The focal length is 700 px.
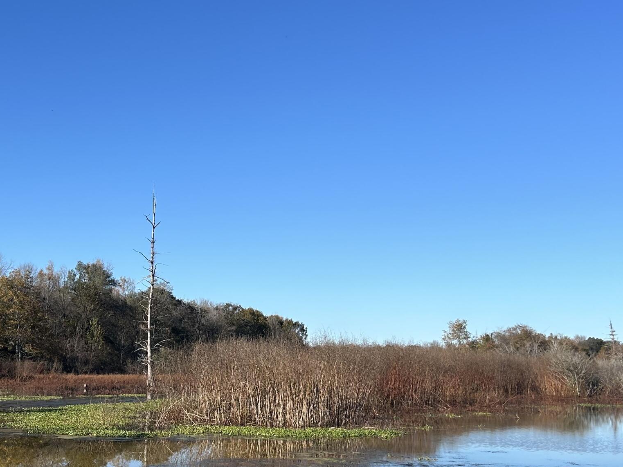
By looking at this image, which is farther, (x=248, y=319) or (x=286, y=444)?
(x=248, y=319)

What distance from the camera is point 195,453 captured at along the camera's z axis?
1514cm

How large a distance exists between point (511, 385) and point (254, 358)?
1876cm

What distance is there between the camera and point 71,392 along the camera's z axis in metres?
31.2

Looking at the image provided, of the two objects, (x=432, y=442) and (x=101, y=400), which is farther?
(x=101, y=400)

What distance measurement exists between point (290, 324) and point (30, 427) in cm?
4379

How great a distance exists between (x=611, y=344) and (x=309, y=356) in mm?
47415

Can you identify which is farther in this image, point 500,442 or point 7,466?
point 500,442

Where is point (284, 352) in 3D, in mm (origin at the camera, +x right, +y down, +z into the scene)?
(-901, 3729, 21707)

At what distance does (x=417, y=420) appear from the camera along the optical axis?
2372 centimetres

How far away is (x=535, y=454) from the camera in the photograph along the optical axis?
17496 mm

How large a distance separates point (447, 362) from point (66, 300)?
27.1m

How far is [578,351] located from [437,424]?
2181 cm

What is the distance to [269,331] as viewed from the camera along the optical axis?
2024 inches

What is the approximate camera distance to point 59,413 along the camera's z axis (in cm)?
2159

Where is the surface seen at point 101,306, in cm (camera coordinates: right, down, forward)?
(-1458, 511, 4698)

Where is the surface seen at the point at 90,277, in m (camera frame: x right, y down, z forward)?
(-15.69, 3.23, 48.09)

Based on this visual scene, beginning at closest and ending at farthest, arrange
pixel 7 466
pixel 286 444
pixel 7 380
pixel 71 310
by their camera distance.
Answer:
pixel 7 466 → pixel 286 444 → pixel 7 380 → pixel 71 310

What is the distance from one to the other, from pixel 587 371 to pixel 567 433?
1633cm

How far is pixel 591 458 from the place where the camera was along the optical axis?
1713 centimetres

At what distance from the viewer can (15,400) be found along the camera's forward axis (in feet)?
87.1

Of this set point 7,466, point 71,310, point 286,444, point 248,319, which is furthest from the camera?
point 248,319

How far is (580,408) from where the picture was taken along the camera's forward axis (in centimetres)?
3194
